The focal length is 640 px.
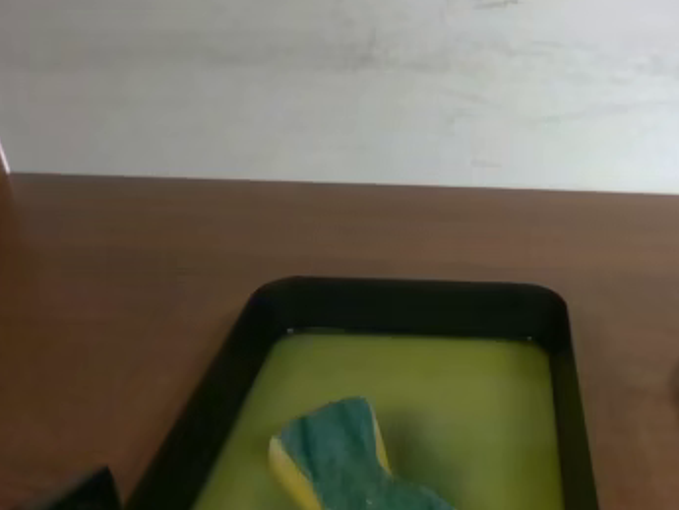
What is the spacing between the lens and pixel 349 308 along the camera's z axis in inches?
16.02

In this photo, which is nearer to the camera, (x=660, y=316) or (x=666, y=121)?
(x=660, y=316)

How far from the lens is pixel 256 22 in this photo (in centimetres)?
58.9

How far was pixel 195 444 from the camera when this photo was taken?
318 millimetres

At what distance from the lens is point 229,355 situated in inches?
14.17

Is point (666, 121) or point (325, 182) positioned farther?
point (325, 182)

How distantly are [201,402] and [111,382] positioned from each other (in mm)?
99

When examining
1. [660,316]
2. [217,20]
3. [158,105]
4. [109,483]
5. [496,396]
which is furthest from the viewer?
[158,105]

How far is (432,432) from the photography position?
33.0 centimetres

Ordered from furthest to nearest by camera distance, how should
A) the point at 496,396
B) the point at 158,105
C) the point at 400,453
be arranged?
the point at 158,105
the point at 496,396
the point at 400,453

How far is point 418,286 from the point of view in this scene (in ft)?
1.278

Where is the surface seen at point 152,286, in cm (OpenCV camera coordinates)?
(-13.5, 2.4, 49.8)

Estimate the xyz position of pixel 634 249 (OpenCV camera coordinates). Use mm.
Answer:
(236, -5, 483)

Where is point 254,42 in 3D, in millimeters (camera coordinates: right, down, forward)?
(-73, -191, 597)

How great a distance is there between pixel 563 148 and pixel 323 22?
0.242 m

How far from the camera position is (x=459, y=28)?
54.5 cm

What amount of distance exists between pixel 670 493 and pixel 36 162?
2.208ft

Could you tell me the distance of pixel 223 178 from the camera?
67.3 cm

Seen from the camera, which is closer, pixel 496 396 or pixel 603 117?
pixel 496 396

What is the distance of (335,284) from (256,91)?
0.936 feet

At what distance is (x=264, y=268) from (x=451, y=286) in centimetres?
17.5

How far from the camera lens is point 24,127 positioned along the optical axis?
701 millimetres

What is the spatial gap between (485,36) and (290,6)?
17.2 centimetres
